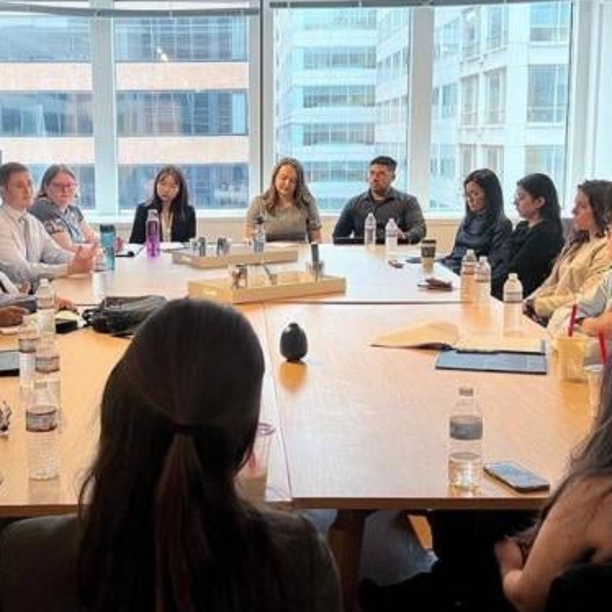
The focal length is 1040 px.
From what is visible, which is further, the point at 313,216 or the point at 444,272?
the point at 313,216

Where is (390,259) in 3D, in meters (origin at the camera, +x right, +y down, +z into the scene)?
(0.48, -0.26, 5.88)

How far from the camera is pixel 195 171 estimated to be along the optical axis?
947 centimetres

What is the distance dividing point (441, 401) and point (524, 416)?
0.24 metres

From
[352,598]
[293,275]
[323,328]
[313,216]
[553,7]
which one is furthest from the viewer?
[553,7]

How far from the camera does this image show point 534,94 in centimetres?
931

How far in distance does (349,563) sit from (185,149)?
7509mm

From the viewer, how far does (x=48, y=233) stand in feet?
19.9

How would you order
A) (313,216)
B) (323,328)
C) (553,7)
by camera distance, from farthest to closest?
(553,7) → (313,216) → (323,328)

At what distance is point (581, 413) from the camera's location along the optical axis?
8.60ft

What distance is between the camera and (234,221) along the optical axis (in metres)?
9.31

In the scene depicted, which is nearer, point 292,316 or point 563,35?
point 292,316

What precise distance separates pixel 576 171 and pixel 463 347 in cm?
644

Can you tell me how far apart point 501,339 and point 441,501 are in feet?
5.15

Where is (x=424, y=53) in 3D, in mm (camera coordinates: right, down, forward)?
(1055, -2245, 9346)

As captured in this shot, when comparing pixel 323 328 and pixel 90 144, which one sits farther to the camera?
pixel 90 144

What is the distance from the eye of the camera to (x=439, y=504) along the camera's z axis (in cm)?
201

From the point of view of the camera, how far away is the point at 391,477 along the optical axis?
2132mm

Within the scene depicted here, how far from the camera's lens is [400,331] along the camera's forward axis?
3626 millimetres

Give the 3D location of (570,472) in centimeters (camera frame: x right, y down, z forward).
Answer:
(43, 27, 166)

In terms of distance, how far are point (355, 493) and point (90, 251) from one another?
338 centimetres

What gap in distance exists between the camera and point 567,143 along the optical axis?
942cm

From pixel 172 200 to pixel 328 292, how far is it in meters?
2.70
